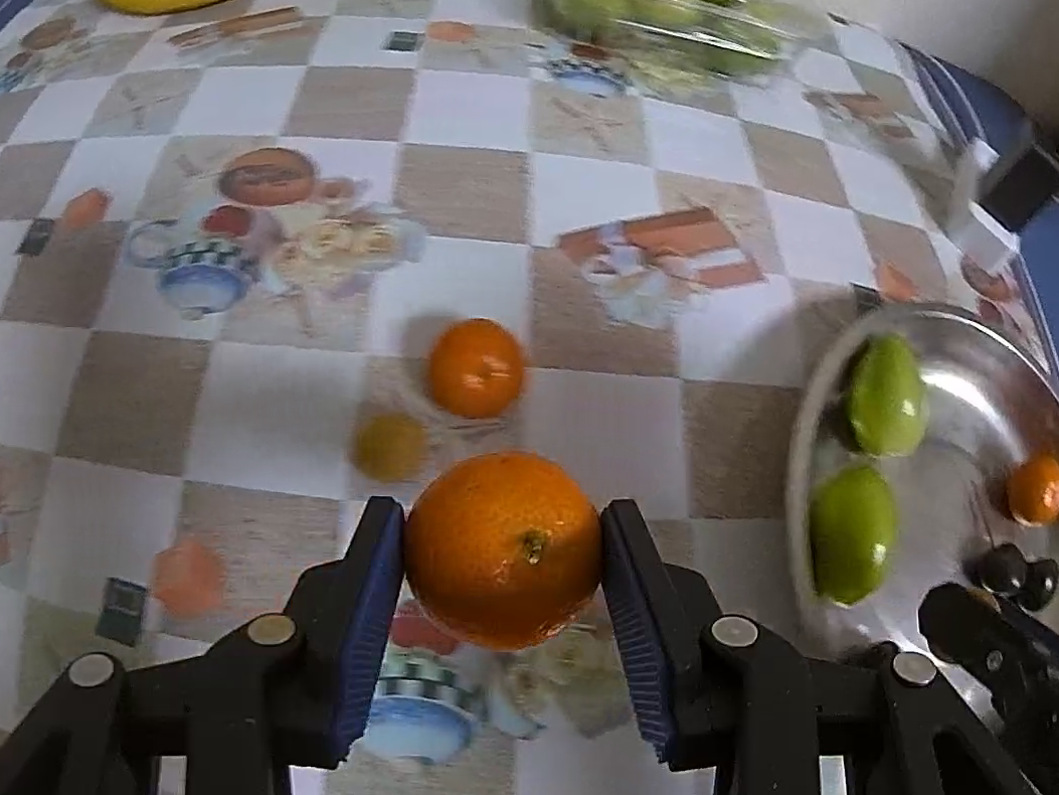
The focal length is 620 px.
After turning the image a quarter turn clockwise, would the green fruit at (849, 511) sit below or above the orange at (503, 533)?
[A] below
[B] above
A
A rope from the camera is just long enough to reach the green fruit at (849, 511). Would it reach the orange at (503, 533) too?
[A] yes
[B] no
A
Does the orange at (503, 533) fall short of being as close to the camera as the green fruit at (849, 511)?
[A] yes
[B] no
B
Taking error as where the robot ended minus where it should be, in image x increasing rightward: if it should be at the orange at (503, 533) but ended at the green fruit at (849, 511), is the error negative or positive?
[A] positive
[B] negative
A
